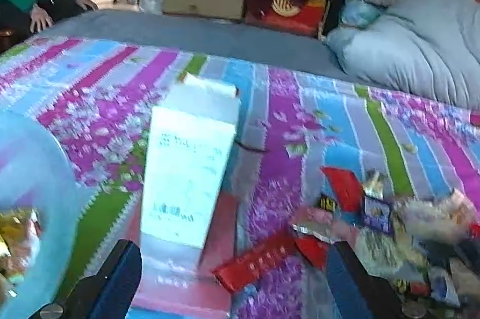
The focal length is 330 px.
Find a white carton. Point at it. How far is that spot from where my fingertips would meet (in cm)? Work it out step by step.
Where the fingertips would meet: pixel (236, 246), depth ~ 13.1 cm
White carton: pixel (192, 131), depth ~ 23.1 cm
Forward = object depth - fingertip depth = 23.1 - 13.1 = 10.0 cm
Right of the fingertips ~ -3.2 cm
Down from the fingertips ~ -5.5 cm
Straight-line distance = sqrt(forward**2 + right**2 + down**2) = sqrt(10.0**2 + (-3.2)**2 + (-5.5)**2) = 11.9 cm
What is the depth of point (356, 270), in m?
0.094
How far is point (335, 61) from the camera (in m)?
1.069
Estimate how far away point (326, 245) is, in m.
0.366
